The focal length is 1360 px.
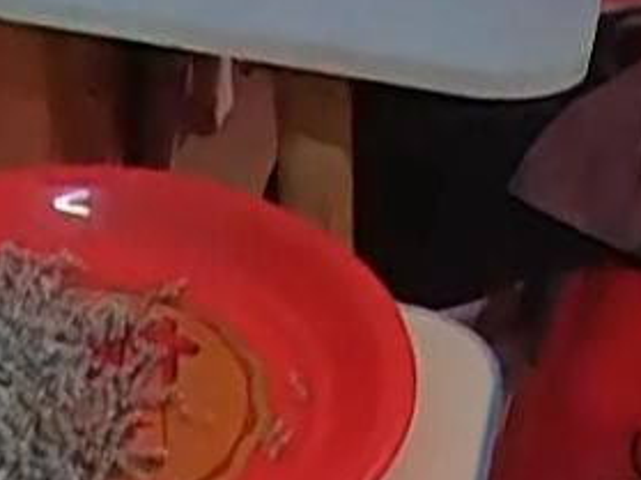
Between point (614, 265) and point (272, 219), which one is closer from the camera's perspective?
point (272, 219)

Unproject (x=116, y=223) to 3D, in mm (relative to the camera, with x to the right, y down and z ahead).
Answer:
(-84, -7, 558)

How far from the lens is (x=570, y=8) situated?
2.213 ft

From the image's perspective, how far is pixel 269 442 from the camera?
0.467 meters

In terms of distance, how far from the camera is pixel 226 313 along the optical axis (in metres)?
0.528

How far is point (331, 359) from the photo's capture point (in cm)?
49.6

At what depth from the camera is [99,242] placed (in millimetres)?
552

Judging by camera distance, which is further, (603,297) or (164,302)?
(603,297)

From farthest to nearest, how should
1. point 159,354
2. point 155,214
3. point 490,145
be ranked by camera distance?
point 490,145
point 155,214
point 159,354

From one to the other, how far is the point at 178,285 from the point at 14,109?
1047 millimetres

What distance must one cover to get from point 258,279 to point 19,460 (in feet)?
0.441

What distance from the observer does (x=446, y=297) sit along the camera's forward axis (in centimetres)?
111.3

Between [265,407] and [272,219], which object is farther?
[272,219]

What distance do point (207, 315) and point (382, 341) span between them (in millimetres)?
74

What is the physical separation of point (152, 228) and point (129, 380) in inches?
3.55

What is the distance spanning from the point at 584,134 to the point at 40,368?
0.447 metres

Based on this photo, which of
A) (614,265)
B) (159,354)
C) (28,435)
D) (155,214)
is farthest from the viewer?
(614,265)

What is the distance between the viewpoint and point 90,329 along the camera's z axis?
0.504 m

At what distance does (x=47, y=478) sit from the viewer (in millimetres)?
432

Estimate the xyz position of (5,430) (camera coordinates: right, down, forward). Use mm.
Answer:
(-104, 63, 442)

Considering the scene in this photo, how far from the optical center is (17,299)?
518 mm

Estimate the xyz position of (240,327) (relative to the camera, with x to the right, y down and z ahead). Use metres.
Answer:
(-0.031, 0.034, 0.523)

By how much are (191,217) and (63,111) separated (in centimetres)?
106.7
